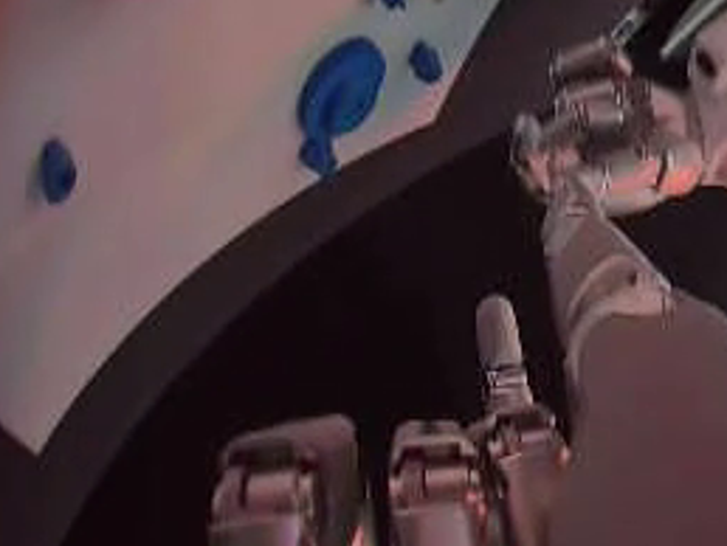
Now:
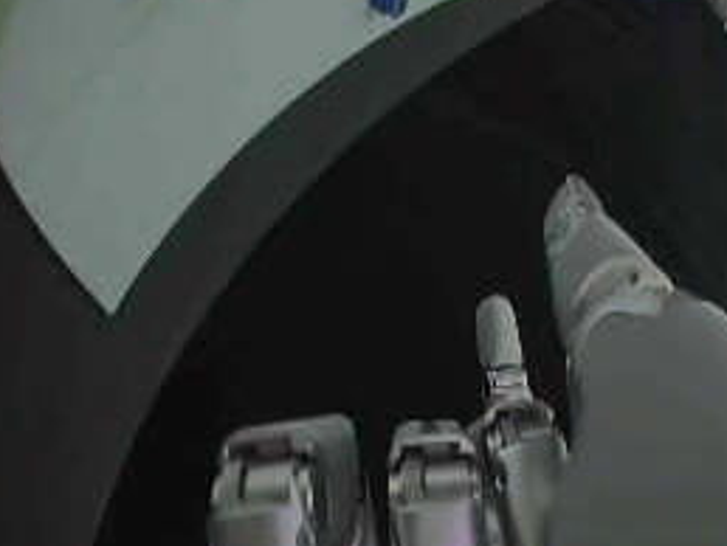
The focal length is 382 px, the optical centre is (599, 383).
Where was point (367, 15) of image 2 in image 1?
[296, 169]
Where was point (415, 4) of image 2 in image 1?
[349, 154]
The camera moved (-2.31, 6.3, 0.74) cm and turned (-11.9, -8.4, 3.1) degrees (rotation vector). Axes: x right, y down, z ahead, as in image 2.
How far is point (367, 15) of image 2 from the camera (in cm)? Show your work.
In image 1: (296, 169)
Lens distortion: too large to triangulate
Depth by eye ≈ 19.9 cm
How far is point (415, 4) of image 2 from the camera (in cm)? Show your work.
In image 1: (349, 154)
Lens distortion: too large to triangulate
Depth by eye ≈ 24.0 cm
